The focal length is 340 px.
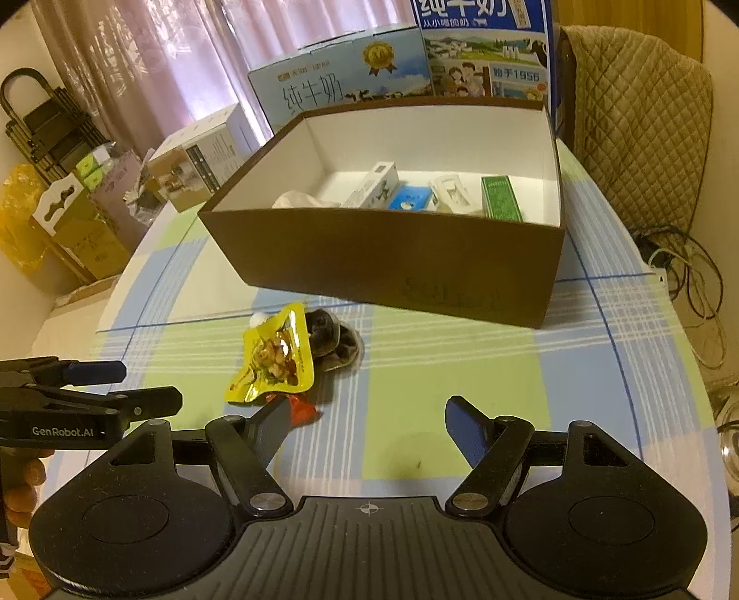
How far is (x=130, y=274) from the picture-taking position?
0.524m

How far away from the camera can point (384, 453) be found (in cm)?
25.3

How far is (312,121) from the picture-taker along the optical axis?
0.444 m

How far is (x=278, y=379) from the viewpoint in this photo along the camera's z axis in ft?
0.939

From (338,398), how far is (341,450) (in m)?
0.047

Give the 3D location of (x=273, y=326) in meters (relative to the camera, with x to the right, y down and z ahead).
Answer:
(-0.085, 0.006, 0.301)

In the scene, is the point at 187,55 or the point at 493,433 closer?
the point at 493,433

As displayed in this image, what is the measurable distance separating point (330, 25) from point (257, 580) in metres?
1.591

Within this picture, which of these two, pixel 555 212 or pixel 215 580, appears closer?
pixel 215 580

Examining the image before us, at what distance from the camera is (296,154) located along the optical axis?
44.8cm

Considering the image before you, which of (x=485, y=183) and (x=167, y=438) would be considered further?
(x=485, y=183)

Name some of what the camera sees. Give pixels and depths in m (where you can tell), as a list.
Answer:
- quilted chair [637,115]
- dark round packet [334,341]: 0.296 m

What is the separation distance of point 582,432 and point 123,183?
4.862 ft

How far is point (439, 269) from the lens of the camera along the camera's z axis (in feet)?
0.872

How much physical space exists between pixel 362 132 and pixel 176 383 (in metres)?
0.409

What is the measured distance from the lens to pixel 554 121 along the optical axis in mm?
427

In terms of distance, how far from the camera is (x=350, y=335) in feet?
1.046

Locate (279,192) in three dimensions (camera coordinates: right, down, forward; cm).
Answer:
(-12.1, -17.1, 43.2)
